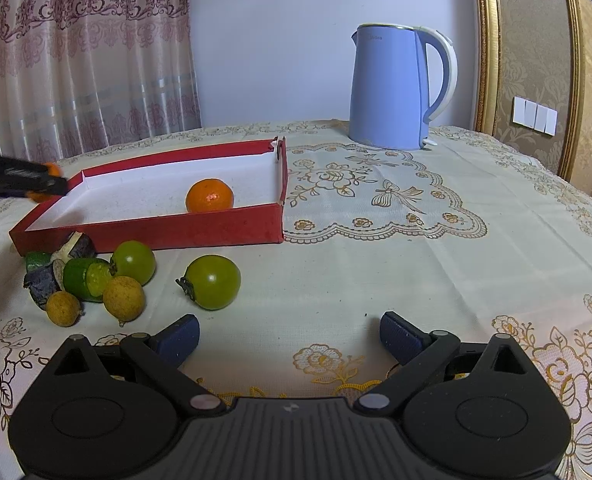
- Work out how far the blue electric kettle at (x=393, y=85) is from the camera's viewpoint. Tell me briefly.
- The blue electric kettle at (x=393, y=85) sits about 16.2 inches away.
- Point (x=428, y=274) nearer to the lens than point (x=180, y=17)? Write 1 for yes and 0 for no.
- 1
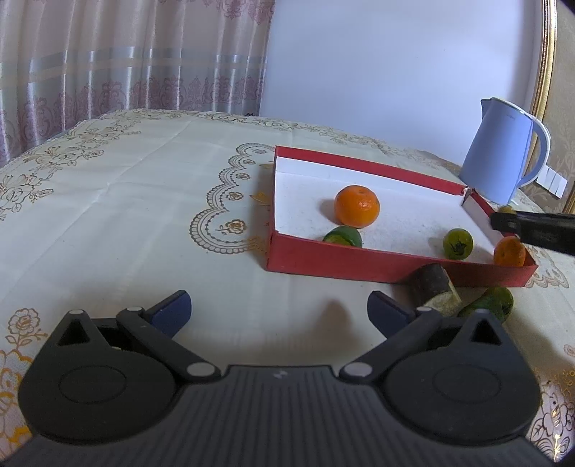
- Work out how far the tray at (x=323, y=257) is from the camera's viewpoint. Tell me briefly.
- The tray at (x=323, y=257) sits about 7.0 inches away.
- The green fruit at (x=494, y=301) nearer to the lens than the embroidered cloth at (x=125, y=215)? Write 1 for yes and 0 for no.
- 1
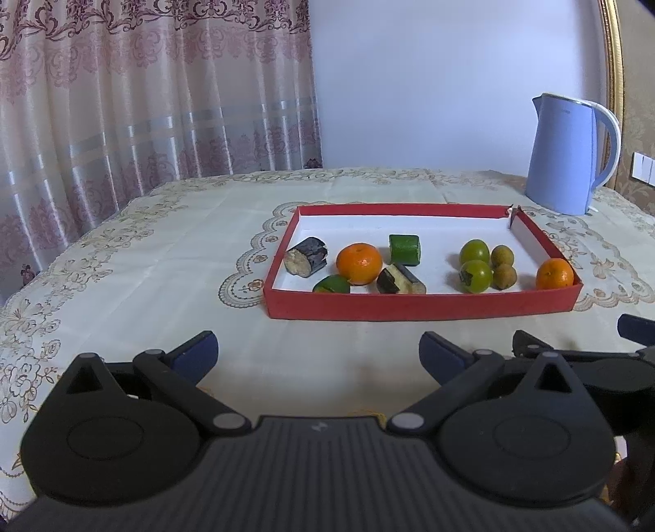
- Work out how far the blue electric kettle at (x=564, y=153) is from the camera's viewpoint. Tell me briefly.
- The blue electric kettle at (x=564, y=153) sits about 15.9 inches away.
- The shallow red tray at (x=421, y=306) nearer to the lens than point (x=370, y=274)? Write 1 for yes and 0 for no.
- 1
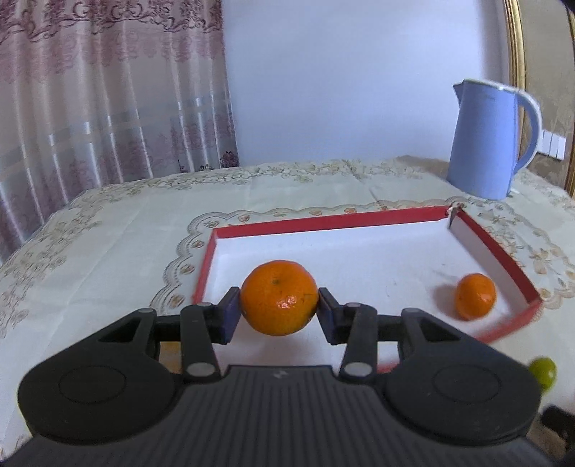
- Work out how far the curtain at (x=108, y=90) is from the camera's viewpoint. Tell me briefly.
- The curtain at (x=108, y=90) sits about 26.3 inches away.
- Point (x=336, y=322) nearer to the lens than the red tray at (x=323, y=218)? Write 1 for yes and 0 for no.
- 1
